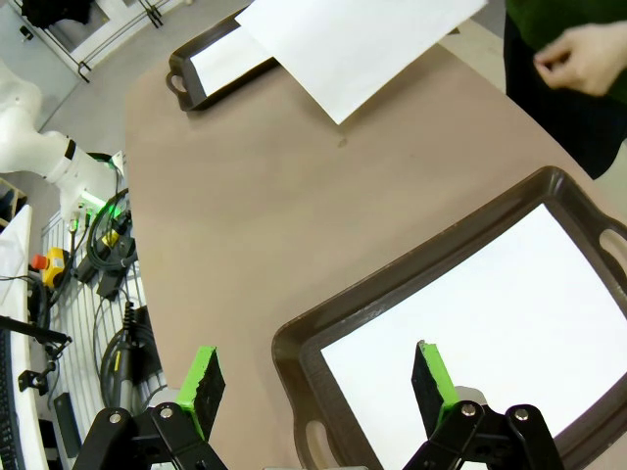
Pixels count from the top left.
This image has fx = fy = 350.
**depth of pixel 35,369
Roughly is fine.**
0.71 m

**Where along the depth axis is pixel 452,139, counting from the camera? Roughly is fine.**
0.42 m

**Say which is nearer to the lens: pixel 485,234 or pixel 160,314.**
pixel 485,234

**What's the z-distance of pixel 525,323 from the camera? Roughly is fine.**
0.31 m

